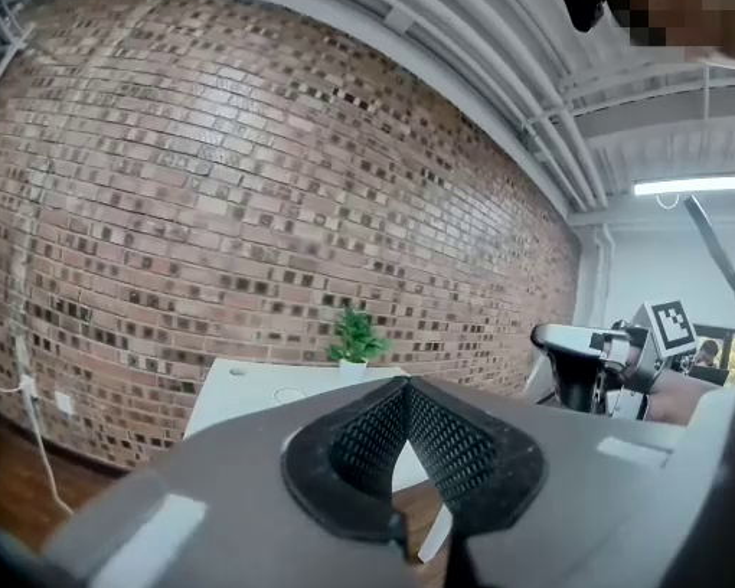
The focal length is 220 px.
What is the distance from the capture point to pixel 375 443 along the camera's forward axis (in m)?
0.081

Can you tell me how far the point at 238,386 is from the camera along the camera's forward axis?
2.033ft

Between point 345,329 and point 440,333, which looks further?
point 440,333

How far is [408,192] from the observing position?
3.200 feet

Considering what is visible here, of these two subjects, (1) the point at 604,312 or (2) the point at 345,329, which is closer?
(2) the point at 345,329

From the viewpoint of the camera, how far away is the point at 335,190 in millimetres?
836

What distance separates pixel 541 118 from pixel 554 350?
5.785ft

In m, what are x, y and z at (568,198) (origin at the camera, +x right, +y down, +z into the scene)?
(2.584, -1.235, 1.937)

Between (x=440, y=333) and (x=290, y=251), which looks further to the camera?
(x=440, y=333)

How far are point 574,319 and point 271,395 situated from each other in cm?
367.6

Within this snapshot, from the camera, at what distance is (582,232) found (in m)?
2.140

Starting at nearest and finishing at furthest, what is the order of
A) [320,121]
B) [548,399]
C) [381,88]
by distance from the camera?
[320,121]
[381,88]
[548,399]

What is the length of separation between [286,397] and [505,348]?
1.636 m

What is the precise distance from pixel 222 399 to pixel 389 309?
2.406 feet

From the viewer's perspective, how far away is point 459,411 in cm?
7.1

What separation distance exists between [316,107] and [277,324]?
90.8 centimetres

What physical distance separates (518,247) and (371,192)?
1.291 metres

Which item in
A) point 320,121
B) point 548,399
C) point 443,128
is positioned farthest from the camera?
point 548,399

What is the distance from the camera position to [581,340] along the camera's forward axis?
6.31 inches

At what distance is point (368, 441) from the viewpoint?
0.077 metres

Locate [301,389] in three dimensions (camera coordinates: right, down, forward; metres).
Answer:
(-0.224, 0.320, 0.704)

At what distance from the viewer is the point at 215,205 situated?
670mm

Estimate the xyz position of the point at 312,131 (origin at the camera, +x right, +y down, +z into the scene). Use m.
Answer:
(-0.248, -0.653, 0.755)
